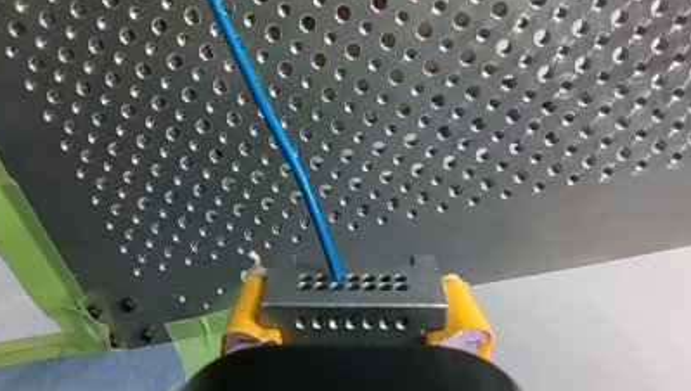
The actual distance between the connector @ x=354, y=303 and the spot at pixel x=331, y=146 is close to 22 centimeters.
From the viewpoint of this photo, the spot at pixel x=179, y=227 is 36 centimeters away.
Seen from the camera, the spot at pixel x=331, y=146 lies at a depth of 32 centimeters.
